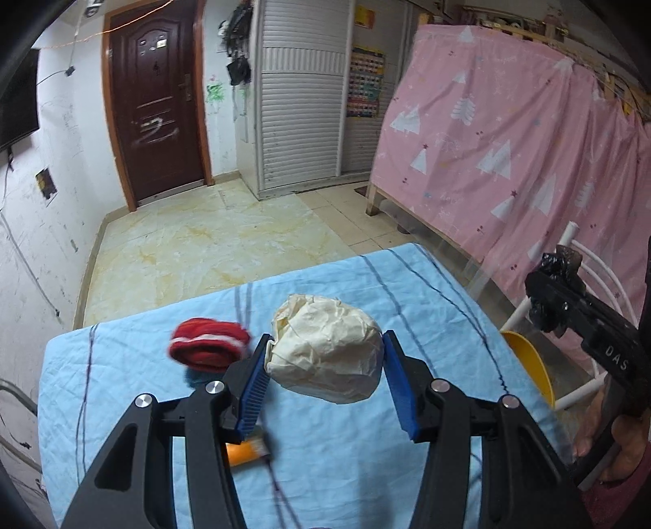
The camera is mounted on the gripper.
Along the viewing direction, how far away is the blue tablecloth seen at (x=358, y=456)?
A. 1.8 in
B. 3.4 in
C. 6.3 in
C
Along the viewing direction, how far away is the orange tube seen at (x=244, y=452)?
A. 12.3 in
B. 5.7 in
B
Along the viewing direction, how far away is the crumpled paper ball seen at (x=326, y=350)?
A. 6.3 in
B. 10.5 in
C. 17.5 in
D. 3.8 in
D
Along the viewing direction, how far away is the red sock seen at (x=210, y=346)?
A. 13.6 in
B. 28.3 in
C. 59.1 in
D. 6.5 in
D
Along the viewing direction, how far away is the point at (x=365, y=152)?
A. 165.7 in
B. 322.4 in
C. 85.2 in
C
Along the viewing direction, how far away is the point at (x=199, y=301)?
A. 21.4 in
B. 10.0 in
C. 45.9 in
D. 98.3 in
B
